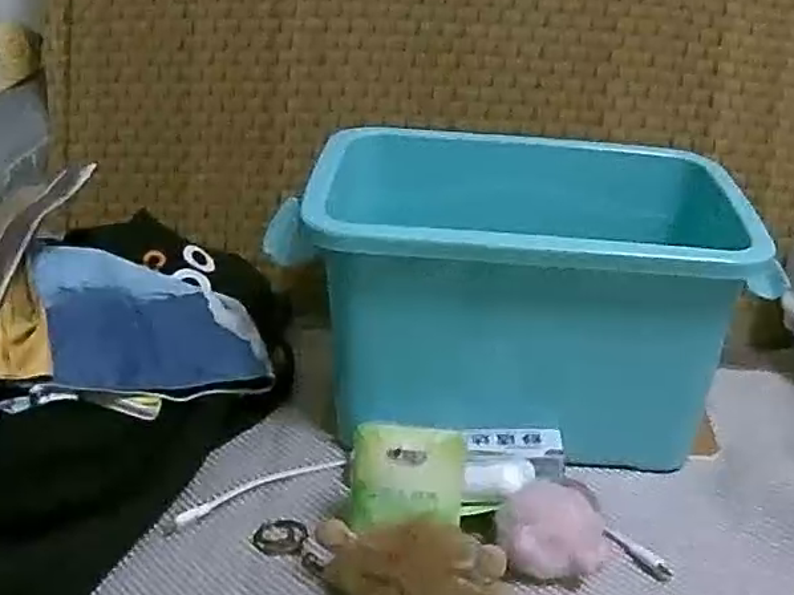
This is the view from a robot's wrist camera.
[request] Going left to right through the image, is the pink plush at (550, 530) the first of the pink plush at (550, 530) and the green packet at (402, 469) you would count?
[reply] no
[request] If the pink plush at (550, 530) were shoved sideways into the green packet at (402, 469), which side of the pink plush at (550, 530) would take the hit, left or right, as the camera sees it?
[reply] left
[request] Does the teal bin at (556, 284) appear somewhere other than left of the photo's centre?
[reply] yes
